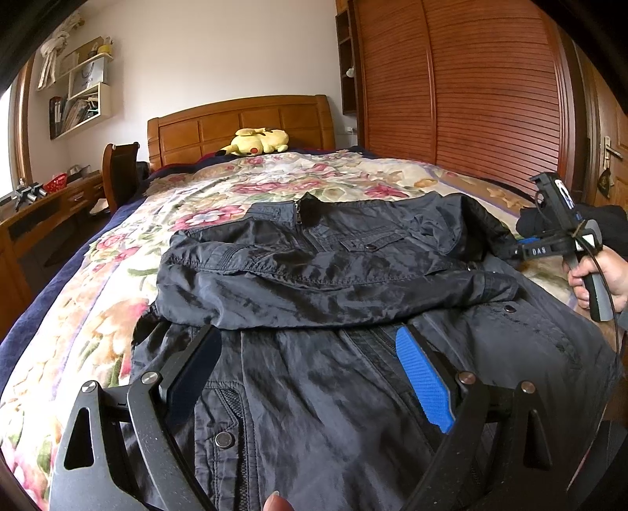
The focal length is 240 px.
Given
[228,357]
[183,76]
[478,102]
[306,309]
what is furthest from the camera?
[183,76]

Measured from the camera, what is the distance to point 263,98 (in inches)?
58.86

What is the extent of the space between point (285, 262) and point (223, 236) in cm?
16.5

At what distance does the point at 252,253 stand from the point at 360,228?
21.9 cm

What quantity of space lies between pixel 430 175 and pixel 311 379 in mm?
805

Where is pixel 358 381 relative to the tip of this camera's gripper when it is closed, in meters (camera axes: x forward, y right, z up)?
(0.031, 0.037, -0.052)

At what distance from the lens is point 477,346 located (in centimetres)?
17.4

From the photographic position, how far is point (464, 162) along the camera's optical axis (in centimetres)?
82.9

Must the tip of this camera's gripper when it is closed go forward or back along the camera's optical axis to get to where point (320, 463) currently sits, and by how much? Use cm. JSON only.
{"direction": "back", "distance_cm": 2.1}

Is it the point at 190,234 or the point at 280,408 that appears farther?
the point at 190,234

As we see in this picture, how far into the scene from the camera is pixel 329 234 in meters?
0.433

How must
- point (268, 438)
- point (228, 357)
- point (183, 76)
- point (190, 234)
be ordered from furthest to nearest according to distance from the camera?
point (183, 76) > point (190, 234) > point (228, 357) > point (268, 438)

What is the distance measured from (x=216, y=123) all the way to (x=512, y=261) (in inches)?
71.73

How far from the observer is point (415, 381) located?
8.6 centimetres

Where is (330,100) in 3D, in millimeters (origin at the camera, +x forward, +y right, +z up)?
(1683, 187, 1358)

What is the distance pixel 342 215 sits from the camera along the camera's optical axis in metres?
0.489

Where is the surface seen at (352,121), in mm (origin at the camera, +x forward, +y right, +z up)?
(1813, 383, 1226)

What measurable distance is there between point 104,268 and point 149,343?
33.9 cm

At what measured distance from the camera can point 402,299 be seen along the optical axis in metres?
0.232

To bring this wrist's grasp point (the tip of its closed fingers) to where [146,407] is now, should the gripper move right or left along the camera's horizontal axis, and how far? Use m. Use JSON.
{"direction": "left", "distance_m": 0.049}

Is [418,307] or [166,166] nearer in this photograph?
[418,307]

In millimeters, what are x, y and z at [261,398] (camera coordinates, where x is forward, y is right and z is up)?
(164, -36, -103)

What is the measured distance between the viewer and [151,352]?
0.205 m

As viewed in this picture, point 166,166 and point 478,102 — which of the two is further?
point 166,166

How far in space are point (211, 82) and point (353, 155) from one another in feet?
3.994

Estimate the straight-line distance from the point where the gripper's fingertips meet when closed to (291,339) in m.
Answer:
0.098

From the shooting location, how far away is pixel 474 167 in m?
0.783
